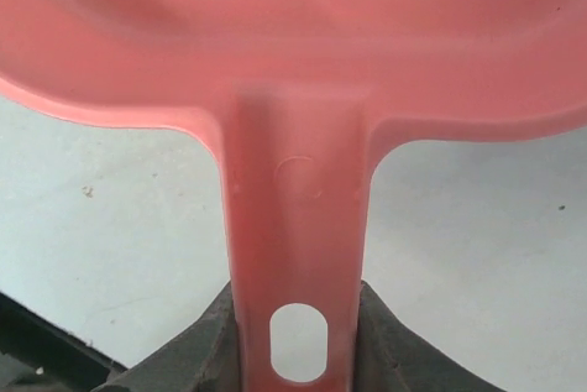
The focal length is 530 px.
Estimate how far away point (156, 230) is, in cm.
19.6
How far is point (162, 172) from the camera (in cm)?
18.1
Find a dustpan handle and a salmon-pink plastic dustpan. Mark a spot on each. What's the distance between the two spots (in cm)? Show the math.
Dustpan handle: pixel (295, 173), depth ≈ 9.7 cm
Salmon-pink plastic dustpan: pixel (314, 46), depth ≈ 10.8 cm
Offset across the image ≈ 2.7 cm
Depth offset = 10.8 - 9.7 = 1.1 cm
Distance = sqrt(offset across the image^2 + depth offset^2) = sqrt(2.7^2 + 1.1^2) = 2.9 cm
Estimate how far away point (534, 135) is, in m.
0.09
